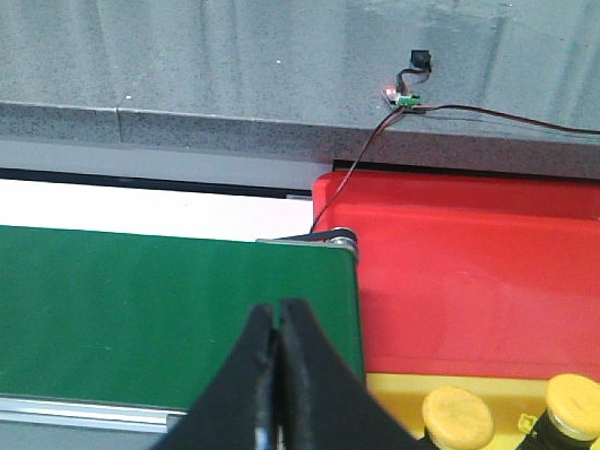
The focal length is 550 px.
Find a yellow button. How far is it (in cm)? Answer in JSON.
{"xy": [459, 421], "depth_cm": 29.9}
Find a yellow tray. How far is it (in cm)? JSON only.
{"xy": [511, 398], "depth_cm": 37.1}
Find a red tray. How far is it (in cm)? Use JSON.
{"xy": [494, 277], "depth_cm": 50.8}
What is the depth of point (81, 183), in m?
0.62
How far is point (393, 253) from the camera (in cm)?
53.1
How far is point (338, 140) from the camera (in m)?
0.55
